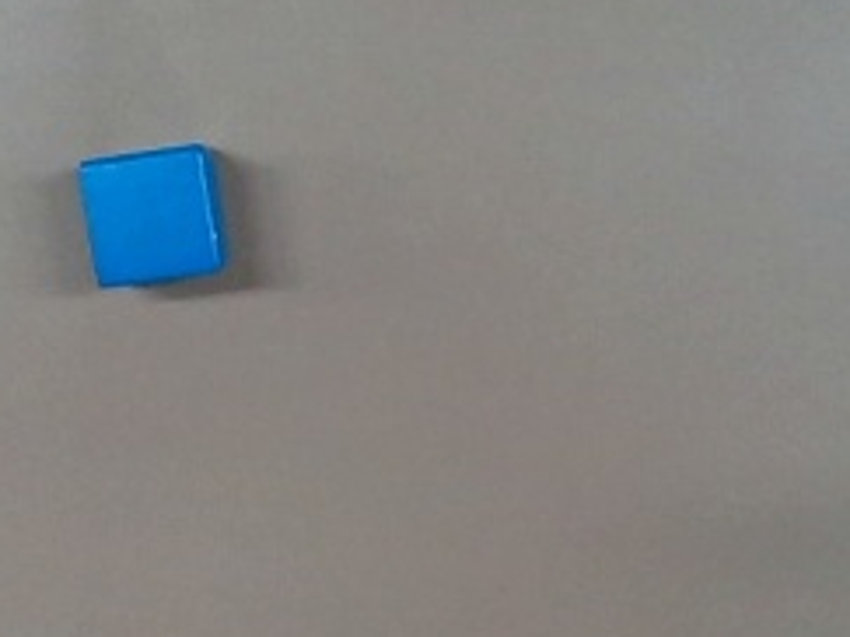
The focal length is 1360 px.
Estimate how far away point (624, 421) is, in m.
0.59
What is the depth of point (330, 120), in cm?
56.0
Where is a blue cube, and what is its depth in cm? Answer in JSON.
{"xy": [148, 201], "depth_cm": 52.8}
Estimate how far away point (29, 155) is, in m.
0.57
